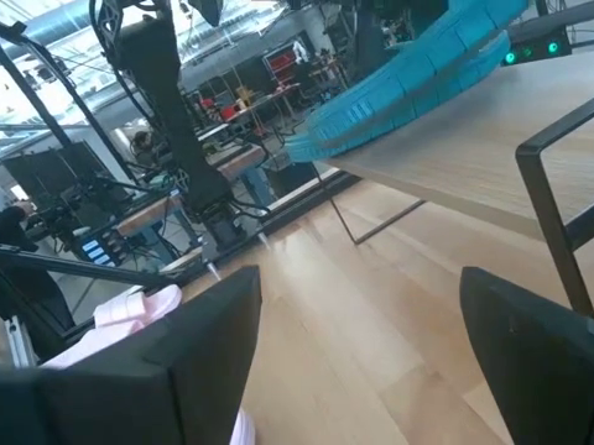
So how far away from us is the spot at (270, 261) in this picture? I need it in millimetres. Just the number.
666
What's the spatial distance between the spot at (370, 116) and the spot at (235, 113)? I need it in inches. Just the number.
140.7
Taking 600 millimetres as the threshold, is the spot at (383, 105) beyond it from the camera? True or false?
false
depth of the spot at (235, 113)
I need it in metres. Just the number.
3.712
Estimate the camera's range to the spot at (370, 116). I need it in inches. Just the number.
12.2
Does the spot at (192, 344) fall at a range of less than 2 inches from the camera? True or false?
false
